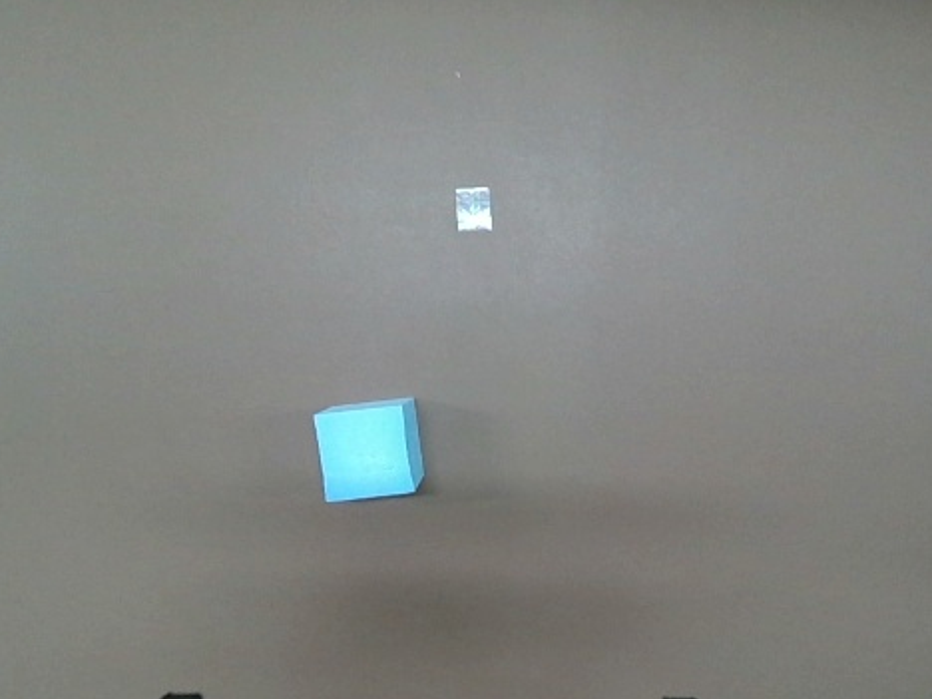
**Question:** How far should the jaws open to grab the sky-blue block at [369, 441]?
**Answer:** 6.7 cm.

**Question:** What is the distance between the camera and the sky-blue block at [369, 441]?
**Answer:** 51.4 cm.

